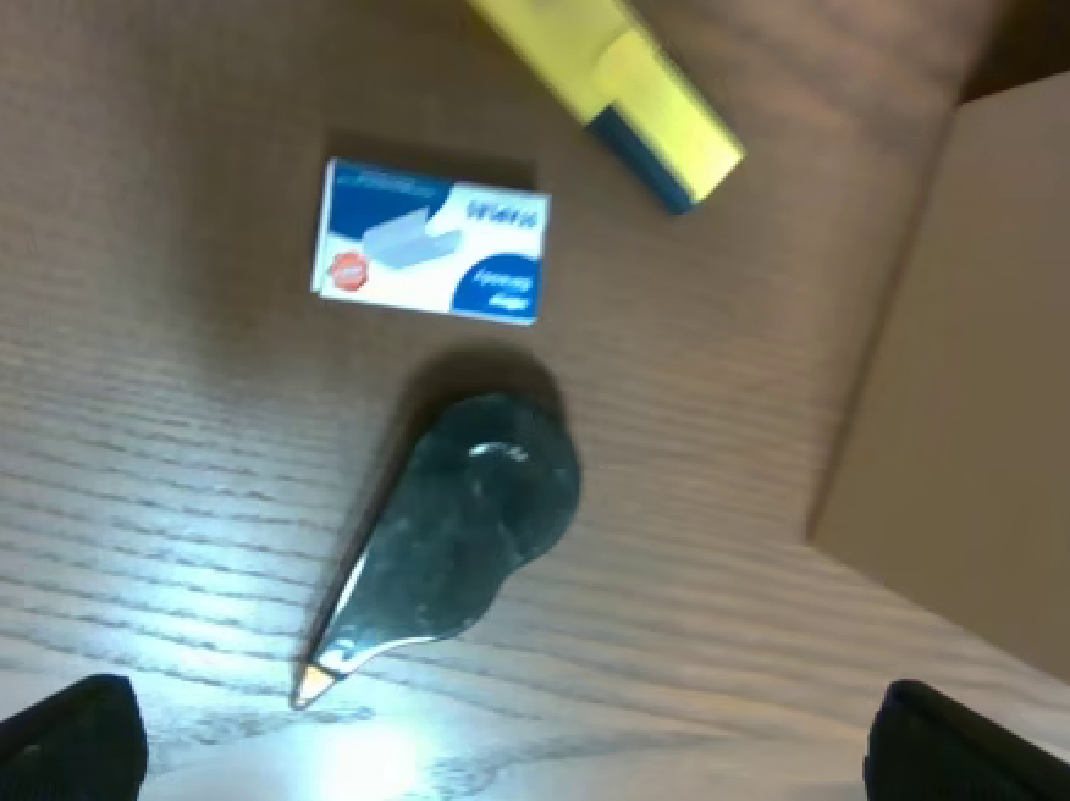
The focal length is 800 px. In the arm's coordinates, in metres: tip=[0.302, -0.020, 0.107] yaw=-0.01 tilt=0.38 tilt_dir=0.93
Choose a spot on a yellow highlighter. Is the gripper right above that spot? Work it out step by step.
Yellow highlighter: at (582, 40)
Going straight down, the gripper lands at: (399, 516)
Error right in the image ≈ 0.043 m
Error up in the image ≈ 0.112 m
Image right, in the arm's axes = (cos(yaw), sin(yaw)) = (cos(-0.01), sin(-0.01)) = (1.000, -0.010)
Image up, in the arm's axes = (-sin(yaw), cos(yaw)) = (0.010, 1.000)
Move = error right * image right + error up * image up = 0.043 * (1.000, -0.010) + 0.112 * (0.010, 1.000) = (0.044, 0.112) m
New position = tip + move = (0.302, -0.020) + (0.044, 0.112) = (0.346, 0.092) m
Length of the move = sqrt(0.044^2 + 0.112^2) = 0.120 m
Lined up (within 0.02 m)? 0.120 >= 0.02, so no
